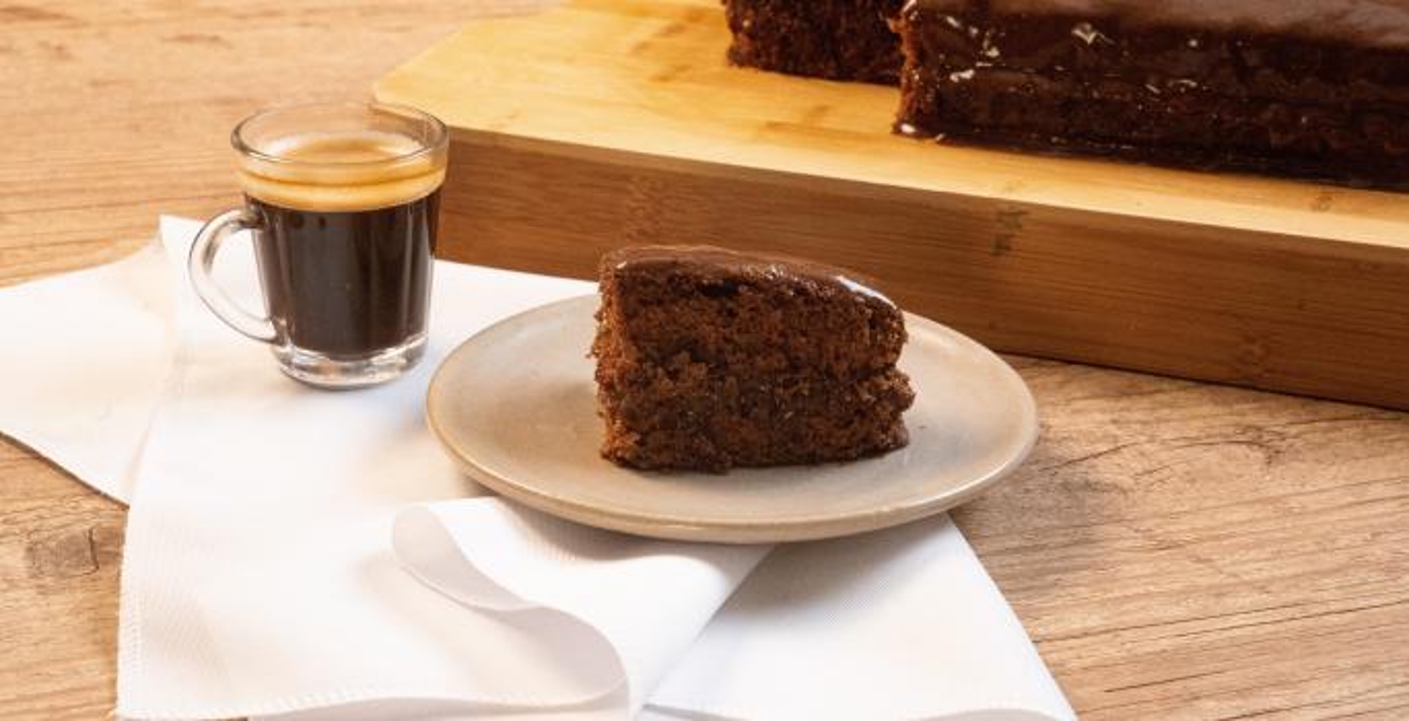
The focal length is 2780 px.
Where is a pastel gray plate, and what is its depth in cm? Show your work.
Location: (567, 478)
Opposite edges: (431, 425), (1024, 454)
Size in pixels = √((1024 − 431)² + (454 − 425)²) = 594 px
True size ≈ 16.0 cm
Depth = focal length × true size ÷ size in pixels = 2780 × 16.0 ÷ 594 = 74.9 cm
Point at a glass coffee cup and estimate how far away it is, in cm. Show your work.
Location: (334, 237)
Opposite edges: (326, 386), (342, 104)
Size in pixels = √((342 − 326)² + (386 − 104)²) = 282 px
True size ≈ 8.3 cm
Depth = focal length × true size ÷ size in pixels = 2780 × 8.3 ÷ 282 = 81.8 cm
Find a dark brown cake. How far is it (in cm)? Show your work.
Location: (744, 363)
Opposite edges: (596, 342), (909, 384)
Size in pixels = √((909 − 596)² + (384 − 342)²) = 316 px
True size ≈ 8.5 cm
Depth = focal length × true size ÷ size in pixels = 2780 × 8.5 ÷ 316 = 74.8 cm
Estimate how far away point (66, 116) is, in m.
1.058
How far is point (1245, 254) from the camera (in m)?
0.851
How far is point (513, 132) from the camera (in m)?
0.916
